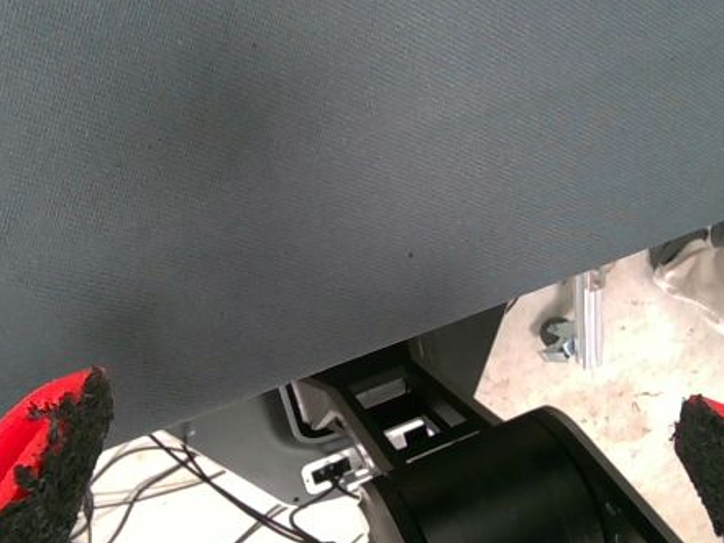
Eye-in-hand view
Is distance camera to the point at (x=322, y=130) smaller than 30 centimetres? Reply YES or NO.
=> YES
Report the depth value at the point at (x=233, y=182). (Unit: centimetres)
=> The camera is 15.4 centimetres from the point at (x=233, y=182).
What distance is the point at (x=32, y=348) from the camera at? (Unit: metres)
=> I'd say 0.151 metres.
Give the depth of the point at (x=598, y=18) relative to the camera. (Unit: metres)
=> Close to 0.172 metres.
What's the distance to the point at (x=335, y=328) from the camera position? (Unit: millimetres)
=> 182 millimetres from the camera.
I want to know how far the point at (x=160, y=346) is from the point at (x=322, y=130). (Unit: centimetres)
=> Looks like 6.9 centimetres.
